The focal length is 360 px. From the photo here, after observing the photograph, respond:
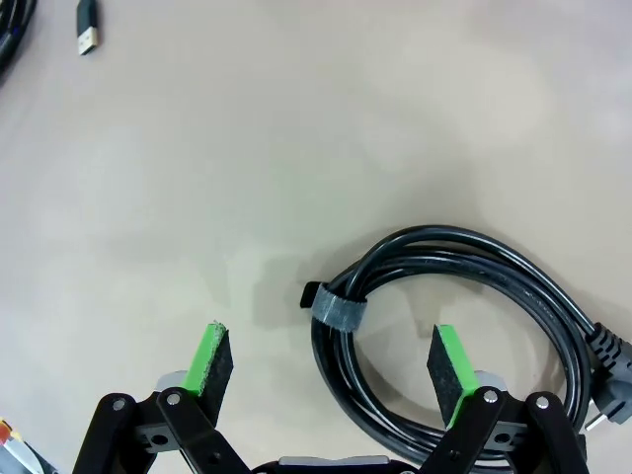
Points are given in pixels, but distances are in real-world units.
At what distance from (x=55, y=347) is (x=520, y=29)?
0.331 m

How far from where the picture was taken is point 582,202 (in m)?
0.125

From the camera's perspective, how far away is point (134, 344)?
0.598 ft

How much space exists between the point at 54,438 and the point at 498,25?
0.460m

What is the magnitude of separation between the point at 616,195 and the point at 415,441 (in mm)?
152

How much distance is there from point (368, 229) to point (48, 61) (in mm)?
207

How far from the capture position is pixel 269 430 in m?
0.182

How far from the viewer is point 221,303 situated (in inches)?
6.46

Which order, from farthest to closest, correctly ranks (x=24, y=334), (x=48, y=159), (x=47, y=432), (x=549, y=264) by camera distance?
(x=47, y=432) > (x=24, y=334) > (x=48, y=159) > (x=549, y=264)

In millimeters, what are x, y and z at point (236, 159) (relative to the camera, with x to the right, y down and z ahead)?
(-34, -37, 145)

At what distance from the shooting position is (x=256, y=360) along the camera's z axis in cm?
17.0

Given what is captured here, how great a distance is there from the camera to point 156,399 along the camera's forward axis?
0.092 m

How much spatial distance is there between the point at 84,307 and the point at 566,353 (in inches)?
10.33

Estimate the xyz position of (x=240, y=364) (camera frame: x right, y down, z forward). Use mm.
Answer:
(-40, 61, 172)

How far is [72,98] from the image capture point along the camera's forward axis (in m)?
0.149

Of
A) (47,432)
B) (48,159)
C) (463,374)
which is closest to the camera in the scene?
(463,374)

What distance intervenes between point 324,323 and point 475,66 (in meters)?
0.120

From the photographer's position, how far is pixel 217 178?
0.486 feet

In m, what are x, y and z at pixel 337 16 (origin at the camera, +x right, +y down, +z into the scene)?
(0.008, -0.093, 0.123)

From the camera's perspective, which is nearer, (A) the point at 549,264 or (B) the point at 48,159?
(A) the point at 549,264

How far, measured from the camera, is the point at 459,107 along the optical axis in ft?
0.410

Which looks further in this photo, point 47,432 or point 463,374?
point 47,432

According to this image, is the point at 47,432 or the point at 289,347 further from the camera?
the point at 47,432
